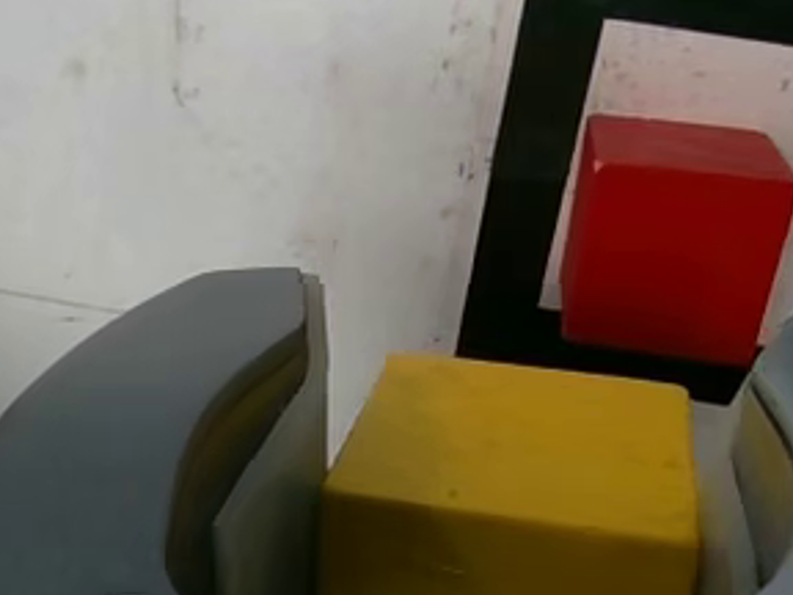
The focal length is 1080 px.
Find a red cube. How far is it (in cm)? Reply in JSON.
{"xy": [678, 207], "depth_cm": 21.2}
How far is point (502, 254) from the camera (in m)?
0.265
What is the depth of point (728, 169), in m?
0.210
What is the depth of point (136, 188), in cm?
27.2
